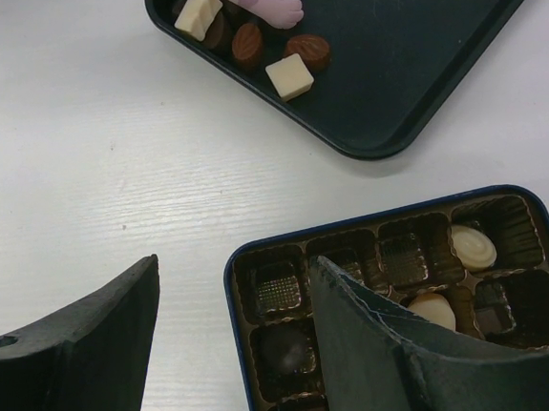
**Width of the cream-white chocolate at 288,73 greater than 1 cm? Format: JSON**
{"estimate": true}

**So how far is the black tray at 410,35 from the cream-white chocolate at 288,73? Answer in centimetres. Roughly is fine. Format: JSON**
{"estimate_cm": 10}

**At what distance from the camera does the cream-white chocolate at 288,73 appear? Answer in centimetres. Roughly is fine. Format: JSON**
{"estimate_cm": 30}

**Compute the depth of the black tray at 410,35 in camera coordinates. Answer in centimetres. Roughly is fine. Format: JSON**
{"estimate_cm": 32}

